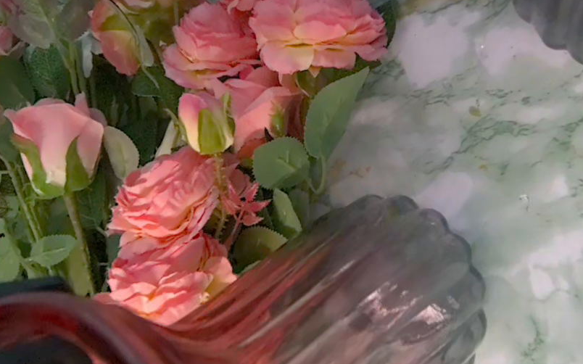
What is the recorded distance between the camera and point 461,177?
27.1cm

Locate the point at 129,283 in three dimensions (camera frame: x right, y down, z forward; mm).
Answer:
(-77, 44, 243)

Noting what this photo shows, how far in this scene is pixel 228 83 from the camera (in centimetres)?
28.3

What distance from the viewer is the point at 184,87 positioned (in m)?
0.297

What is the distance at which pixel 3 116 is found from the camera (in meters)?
0.333

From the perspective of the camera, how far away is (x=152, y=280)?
0.799 ft

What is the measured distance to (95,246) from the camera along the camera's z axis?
1.113 ft

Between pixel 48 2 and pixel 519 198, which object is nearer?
pixel 519 198

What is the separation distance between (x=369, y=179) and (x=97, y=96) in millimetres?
199

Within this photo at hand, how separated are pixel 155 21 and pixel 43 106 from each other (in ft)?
0.271

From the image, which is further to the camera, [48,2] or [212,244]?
[48,2]

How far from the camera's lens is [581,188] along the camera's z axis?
9.57 inches

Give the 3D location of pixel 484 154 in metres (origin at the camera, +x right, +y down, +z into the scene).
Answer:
(0.107, -0.015, 0.264)

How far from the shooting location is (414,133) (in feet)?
0.926

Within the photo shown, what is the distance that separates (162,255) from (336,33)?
5.40 inches

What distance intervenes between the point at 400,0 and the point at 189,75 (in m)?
0.135

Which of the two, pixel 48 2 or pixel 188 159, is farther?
pixel 48 2

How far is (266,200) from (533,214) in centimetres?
14.2

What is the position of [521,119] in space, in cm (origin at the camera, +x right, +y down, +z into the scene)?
(12.4, -3.2, 25.5)

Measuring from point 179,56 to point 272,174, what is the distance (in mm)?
93

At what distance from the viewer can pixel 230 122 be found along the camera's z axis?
0.261 meters
